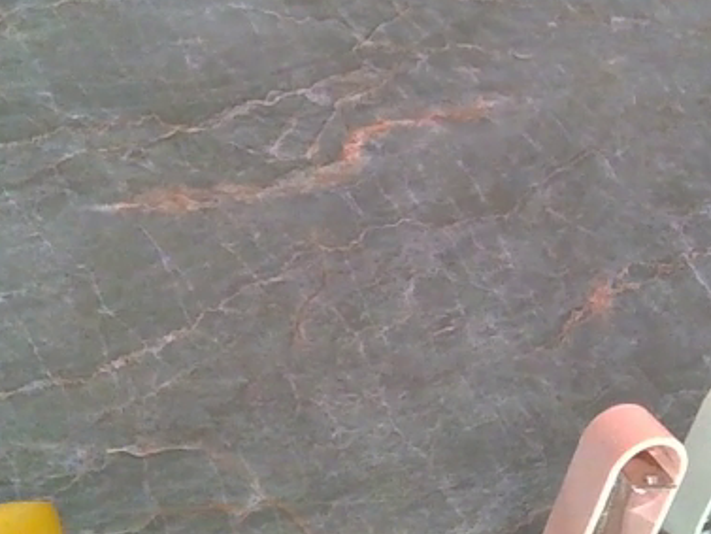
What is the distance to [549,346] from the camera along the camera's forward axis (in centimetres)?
26.5

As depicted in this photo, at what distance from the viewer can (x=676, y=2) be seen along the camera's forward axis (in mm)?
458

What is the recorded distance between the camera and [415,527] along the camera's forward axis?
0.212 metres

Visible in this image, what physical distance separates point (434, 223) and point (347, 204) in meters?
0.035

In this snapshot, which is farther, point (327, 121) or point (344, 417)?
point (327, 121)

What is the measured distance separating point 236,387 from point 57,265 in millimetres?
63

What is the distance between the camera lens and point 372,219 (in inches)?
10.66

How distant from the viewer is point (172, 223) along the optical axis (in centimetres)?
24.3

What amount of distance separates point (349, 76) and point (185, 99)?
2.83 inches

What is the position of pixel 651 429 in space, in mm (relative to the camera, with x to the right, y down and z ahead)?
(70, 39, 171)

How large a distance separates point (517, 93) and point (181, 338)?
0.204 meters

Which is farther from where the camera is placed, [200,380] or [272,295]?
[272,295]

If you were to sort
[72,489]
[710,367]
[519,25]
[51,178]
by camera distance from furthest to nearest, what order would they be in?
[519,25]
[710,367]
[51,178]
[72,489]

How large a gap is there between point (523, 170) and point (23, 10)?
201 millimetres

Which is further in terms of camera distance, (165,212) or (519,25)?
(519,25)

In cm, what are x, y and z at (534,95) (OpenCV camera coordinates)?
(8.6, -8.2, 34.8)

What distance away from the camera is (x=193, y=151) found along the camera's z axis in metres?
0.262

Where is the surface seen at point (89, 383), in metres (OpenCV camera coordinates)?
(-0.071, 0.032, 0.206)

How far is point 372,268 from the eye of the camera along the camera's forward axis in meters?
0.258

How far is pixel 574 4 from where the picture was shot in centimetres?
41.0

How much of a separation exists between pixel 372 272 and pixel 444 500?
81 mm

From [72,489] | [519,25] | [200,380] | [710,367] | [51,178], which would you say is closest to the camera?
[72,489]

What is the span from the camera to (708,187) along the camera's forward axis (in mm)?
354
